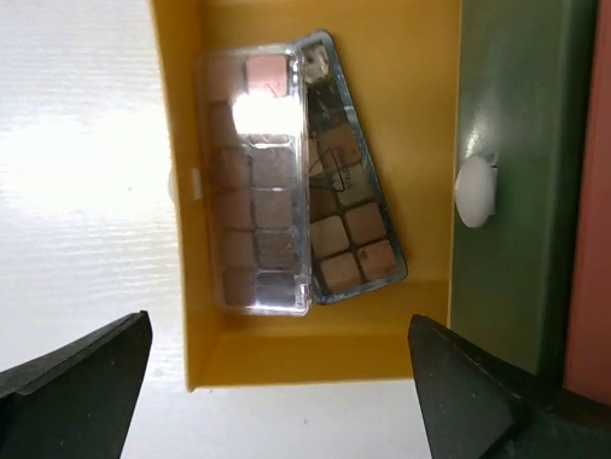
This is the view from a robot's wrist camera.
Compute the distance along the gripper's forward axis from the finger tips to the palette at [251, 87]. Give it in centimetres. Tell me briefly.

Something like 12.6 cm.

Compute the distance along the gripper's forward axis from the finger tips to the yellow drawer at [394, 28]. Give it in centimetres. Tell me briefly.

Something like 15.8 cm.

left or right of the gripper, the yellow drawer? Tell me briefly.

From what I can see, right.

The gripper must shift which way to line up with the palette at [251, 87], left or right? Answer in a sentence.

Pretty sure it's left.

